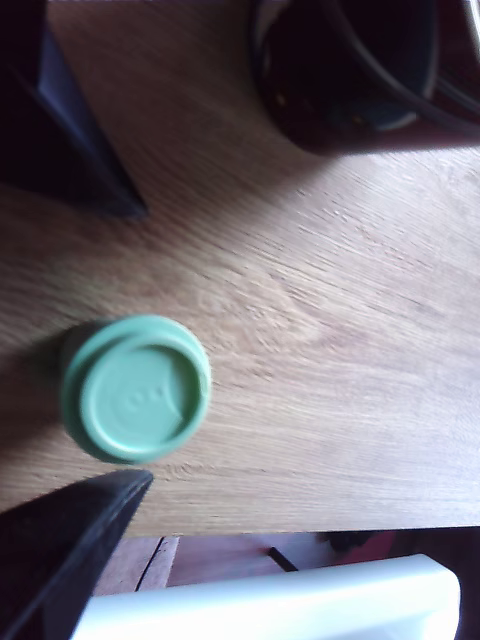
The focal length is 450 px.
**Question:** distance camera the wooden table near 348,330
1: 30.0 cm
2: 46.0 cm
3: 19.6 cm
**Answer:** 3: 19.6 cm

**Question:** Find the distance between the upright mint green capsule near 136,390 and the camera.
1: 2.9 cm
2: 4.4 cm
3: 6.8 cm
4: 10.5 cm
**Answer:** 4: 10.5 cm

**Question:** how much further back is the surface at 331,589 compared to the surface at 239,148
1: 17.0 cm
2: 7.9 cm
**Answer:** 2: 7.9 cm

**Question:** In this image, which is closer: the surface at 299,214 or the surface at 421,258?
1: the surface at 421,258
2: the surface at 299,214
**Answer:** 2: the surface at 299,214

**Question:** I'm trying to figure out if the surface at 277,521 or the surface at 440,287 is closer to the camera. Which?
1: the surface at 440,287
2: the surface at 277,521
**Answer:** 2: the surface at 277,521

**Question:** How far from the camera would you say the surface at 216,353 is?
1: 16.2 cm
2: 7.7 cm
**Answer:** 1: 16.2 cm

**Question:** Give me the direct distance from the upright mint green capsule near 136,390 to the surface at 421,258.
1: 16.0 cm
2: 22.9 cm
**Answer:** 1: 16.0 cm

